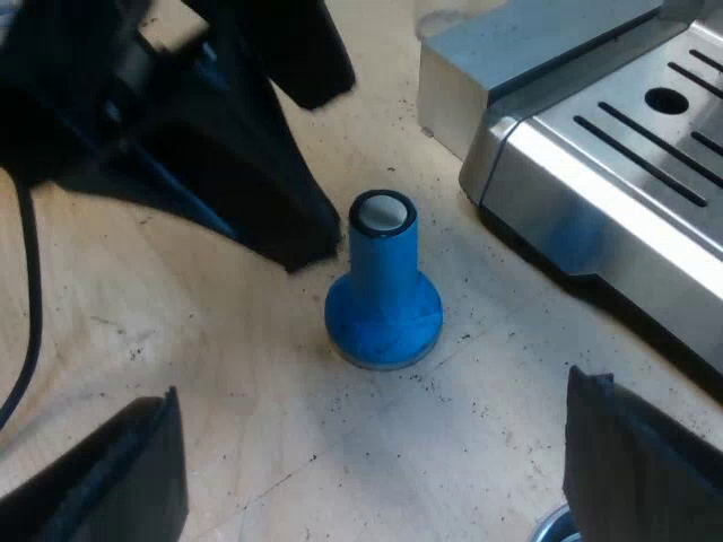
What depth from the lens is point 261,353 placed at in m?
0.293

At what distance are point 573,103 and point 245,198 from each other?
0.591 feet

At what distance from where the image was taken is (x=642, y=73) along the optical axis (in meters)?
0.316

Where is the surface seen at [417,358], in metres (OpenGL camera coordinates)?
(0.019, -0.031, -0.286)

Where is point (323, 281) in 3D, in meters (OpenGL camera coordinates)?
(-0.022, 0.001, -0.316)

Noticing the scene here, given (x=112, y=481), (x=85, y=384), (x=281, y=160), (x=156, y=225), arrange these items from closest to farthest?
(x=112, y=481), (x=281, y=160), (x=85, y=384), (x=156, y=225)

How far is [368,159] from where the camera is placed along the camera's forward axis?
1.201ft

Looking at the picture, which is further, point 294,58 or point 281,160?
point 294,58

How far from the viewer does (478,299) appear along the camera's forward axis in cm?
30.9

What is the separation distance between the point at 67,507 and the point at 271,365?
220mm

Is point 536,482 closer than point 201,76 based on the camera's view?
No

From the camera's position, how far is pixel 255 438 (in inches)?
10.59

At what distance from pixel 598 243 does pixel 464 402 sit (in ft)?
0.273

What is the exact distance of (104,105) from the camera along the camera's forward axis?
0.143 m

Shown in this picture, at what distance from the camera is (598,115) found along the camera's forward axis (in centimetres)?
29.8

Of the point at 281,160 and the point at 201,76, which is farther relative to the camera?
the point at 281,160

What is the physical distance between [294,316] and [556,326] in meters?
0.114

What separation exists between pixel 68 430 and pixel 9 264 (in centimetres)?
9.8

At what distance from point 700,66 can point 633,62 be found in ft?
0.099

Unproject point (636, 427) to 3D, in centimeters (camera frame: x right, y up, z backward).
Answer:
(3.4, -1.9, -9.0)

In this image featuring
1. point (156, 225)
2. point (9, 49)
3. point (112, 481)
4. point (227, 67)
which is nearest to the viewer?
point (112, 481)

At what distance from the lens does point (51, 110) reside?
0.446 ft

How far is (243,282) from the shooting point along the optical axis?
0.316m
